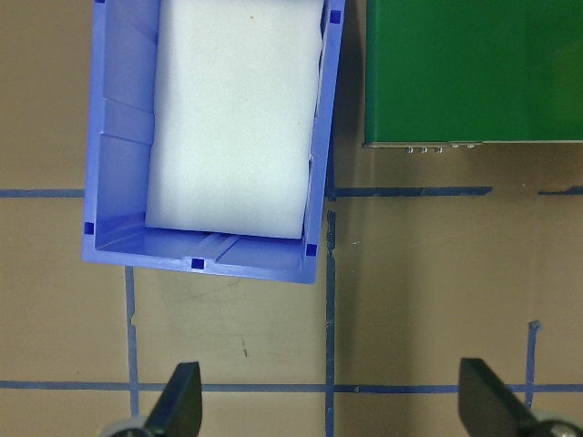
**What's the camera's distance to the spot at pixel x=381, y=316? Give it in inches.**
19.7 in

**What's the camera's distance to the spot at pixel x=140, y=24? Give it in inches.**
15.9 in

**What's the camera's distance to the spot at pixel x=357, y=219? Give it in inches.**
19.2 in

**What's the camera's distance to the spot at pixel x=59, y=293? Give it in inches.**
20.2 in

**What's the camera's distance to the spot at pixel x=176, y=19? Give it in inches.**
17.3 in

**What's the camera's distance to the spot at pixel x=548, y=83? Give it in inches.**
15.7 in

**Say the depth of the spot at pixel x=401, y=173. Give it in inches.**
18.9 in

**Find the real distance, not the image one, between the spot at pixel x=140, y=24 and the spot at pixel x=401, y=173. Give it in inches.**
12.2 in

